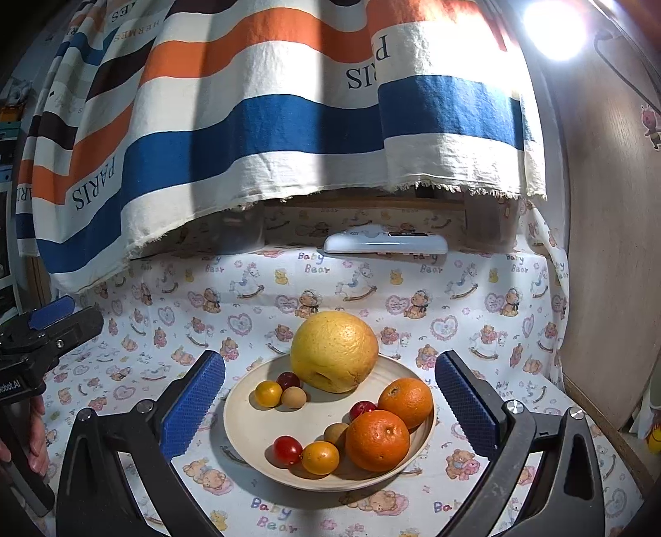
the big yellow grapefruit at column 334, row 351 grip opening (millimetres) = 84
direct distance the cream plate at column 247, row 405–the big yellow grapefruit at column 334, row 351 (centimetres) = 10.8
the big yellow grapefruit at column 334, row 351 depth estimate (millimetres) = 224
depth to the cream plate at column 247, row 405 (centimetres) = 22.6
